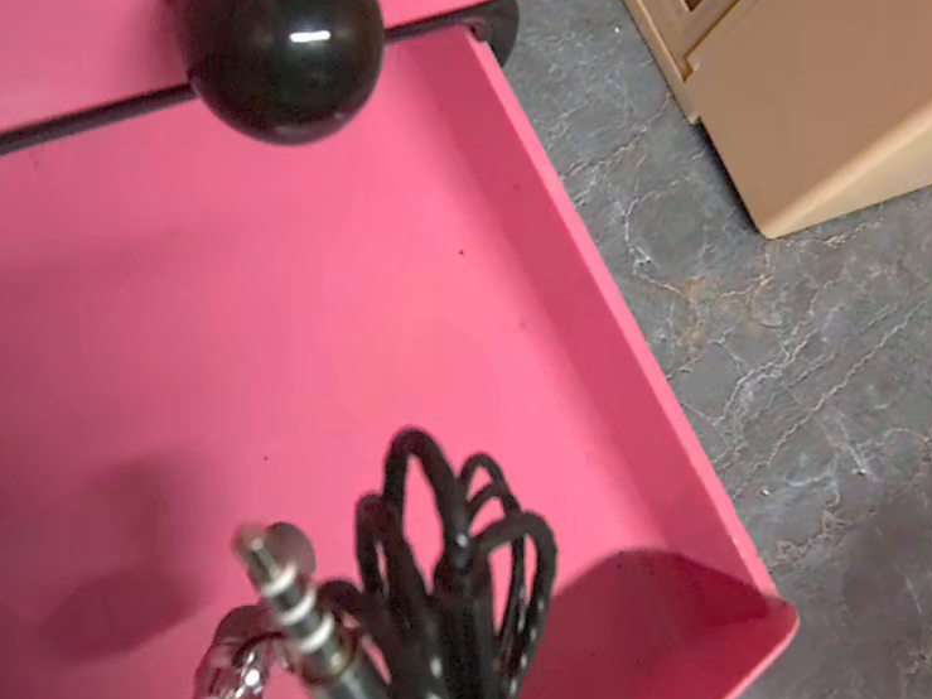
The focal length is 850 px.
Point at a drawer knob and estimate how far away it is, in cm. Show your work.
Location: (276, 13)
Opposite edges: (181, 52), (377, 3)
Span in the image = sqrt((377 - 181)^2 + (52 - 3)^2) = 202 px
Real span: about 2.9 cm
Depth = focal length * real span / span in the image = 850 * 2.9 / 202 = 12.2 cm
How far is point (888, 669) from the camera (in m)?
0.264
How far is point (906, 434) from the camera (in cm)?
30.8
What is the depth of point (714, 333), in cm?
28.5
